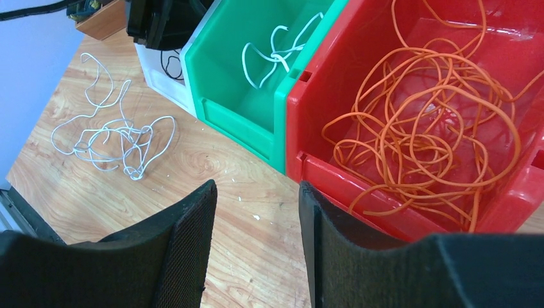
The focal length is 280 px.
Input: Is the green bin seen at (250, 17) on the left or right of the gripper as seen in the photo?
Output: From what I can see, left.
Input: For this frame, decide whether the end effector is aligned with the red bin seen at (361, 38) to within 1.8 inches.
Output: No
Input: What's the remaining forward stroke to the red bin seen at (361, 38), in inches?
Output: 3.4 inches.
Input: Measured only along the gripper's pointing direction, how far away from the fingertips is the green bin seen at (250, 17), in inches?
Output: That'd be 7.1 inches.
